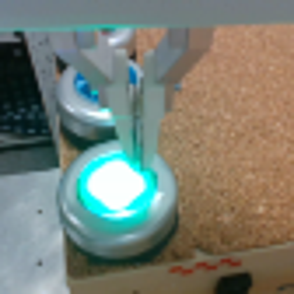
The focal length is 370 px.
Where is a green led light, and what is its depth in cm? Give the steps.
Position in the image: (110, 187)
Edge pixels: (88, 169), (146, 208)
Span in the image = sqrt((146 - 88)^2 + (208 - 169)^2) = 70 px
Physical span: about 3.9 cm
Distance = focal length * physical span / span in the image = 370 * 3.9 / 70 = 20.6 cm
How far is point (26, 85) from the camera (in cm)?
173.5
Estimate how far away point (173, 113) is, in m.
0.281
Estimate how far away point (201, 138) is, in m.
0.267
